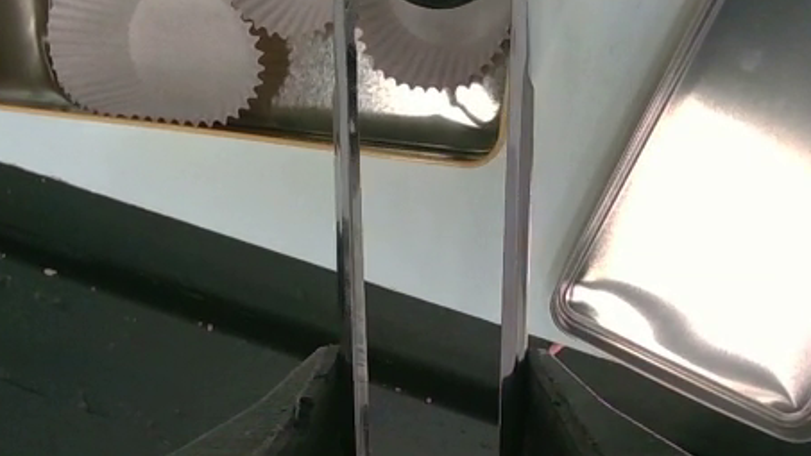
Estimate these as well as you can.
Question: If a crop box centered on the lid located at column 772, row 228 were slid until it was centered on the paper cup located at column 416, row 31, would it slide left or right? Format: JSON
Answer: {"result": "left"}

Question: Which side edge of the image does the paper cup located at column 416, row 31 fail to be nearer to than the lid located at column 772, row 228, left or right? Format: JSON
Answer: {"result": "right"}

